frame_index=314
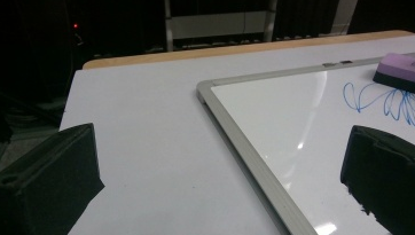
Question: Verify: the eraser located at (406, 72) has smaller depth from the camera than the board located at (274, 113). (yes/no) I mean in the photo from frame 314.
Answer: No

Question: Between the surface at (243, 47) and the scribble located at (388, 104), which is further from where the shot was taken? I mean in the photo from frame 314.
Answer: The surface at (243, 47)

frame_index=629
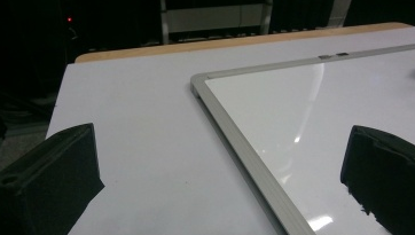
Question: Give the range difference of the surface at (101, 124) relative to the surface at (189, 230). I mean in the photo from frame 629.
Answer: ~9.4 cm

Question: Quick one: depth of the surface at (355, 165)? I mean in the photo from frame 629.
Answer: ~8.5 cm

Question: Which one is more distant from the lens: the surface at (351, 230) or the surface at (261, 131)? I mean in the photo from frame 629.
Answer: The surface at (261, 131)

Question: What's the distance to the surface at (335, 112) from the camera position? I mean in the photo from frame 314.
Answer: ~28.3 cm

